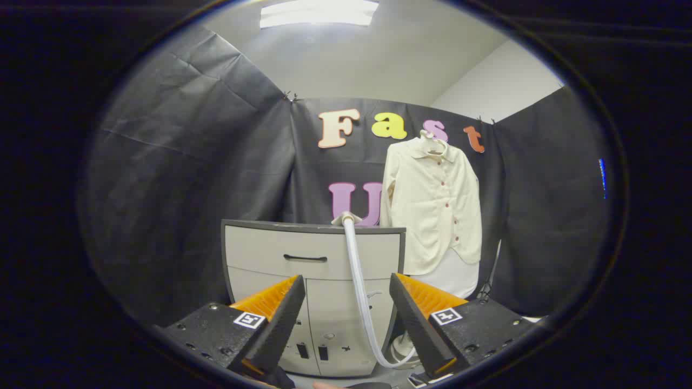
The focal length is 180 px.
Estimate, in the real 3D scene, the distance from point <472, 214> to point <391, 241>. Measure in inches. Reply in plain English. About 17.2 in apart.
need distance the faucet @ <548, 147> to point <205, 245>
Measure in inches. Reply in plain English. I can't answer that: there isn't a faucet in the photo.
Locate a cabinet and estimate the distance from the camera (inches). <314, 259>, 16.5 in
